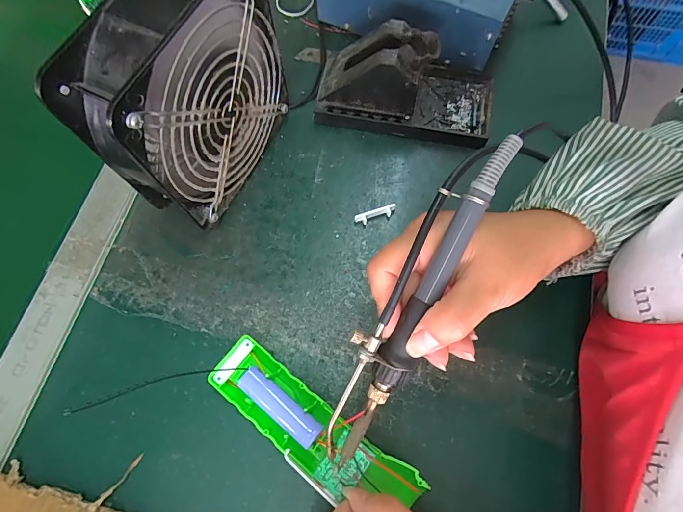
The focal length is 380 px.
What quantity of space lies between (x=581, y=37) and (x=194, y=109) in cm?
40.3

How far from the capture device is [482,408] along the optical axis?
27.8 centimetres

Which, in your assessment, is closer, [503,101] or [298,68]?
[298,68]

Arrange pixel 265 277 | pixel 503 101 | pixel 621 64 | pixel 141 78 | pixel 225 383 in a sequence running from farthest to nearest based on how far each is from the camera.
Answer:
1. pixel 621 64
2. pixel 503 101
3. pixel 265 277
4. pixel 225 383
5. pixel 141 78

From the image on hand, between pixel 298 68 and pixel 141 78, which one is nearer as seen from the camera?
pixel 141 78

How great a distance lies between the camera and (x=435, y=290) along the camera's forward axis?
0.656ft

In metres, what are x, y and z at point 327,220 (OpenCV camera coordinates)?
(-0.013, -0.030, 0.329)

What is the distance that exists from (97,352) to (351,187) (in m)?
0.245

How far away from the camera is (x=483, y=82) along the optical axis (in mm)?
365

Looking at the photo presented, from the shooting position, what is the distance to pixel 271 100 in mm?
319

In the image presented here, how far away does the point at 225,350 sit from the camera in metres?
0.294

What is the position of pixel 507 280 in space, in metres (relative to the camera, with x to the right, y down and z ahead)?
(0.087, 0.013, 0.198)

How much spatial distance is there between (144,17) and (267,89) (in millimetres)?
111

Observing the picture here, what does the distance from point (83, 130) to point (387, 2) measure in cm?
27.3

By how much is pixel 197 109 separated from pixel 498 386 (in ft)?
0.937

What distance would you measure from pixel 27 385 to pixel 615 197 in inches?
16.86

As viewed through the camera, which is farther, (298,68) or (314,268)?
(298,68)

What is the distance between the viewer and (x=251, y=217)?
0.332m

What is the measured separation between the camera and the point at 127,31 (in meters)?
0.207

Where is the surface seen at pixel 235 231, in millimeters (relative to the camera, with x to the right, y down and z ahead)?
(-92, -21, 326)

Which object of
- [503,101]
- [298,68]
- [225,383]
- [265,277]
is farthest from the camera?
[503,101]

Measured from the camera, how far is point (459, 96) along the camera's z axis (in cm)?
36.3

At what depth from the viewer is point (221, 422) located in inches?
10.94
